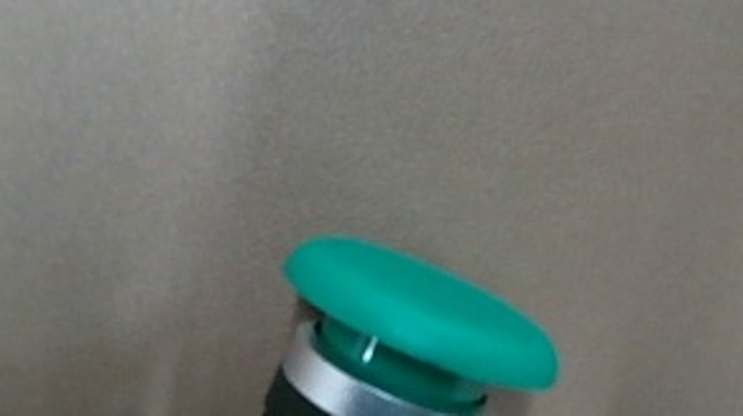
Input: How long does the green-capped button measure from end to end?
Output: 3.7 cm
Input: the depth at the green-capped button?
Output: 12.2 cm
